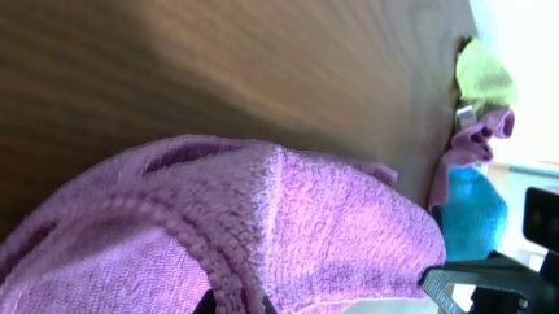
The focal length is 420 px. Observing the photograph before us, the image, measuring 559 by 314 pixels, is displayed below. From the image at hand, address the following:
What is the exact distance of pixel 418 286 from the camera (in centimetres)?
29.9

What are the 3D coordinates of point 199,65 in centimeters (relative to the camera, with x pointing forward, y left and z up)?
(15.0, 2.9, 3.3)

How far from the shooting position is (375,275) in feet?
0.89

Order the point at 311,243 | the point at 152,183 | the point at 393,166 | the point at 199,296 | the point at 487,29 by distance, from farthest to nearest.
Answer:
the point at 487,29
the point at 393,166
the point at 311,243
the point at 199,296
the point at 152,183

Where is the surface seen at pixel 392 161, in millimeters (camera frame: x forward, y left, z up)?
(399, -101, -4)

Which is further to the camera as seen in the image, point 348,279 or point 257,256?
point 348,279

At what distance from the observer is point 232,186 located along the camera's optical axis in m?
0.11

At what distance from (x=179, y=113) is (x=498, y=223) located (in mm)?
555

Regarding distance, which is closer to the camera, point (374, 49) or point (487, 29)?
point (374, 49)

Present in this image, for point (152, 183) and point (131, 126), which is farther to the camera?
point (131, 126)

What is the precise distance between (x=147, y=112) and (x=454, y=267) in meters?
0.25

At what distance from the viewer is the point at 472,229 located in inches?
22.87

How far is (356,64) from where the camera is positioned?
28.0 cm

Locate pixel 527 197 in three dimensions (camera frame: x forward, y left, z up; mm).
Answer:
(343, -187, -31)

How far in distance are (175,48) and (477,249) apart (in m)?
0.55

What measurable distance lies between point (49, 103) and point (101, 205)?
0.03m

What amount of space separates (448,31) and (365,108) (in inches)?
10.01

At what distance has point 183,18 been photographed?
0.14 meters

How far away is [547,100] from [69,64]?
1159 mm

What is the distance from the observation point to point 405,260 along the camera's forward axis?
28.5 centimetres

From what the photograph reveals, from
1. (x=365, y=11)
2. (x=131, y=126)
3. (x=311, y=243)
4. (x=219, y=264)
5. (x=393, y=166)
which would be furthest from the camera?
(x=393, y=166)

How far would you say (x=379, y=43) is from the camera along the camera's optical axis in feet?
1.01

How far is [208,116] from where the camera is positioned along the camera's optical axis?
15.9cm
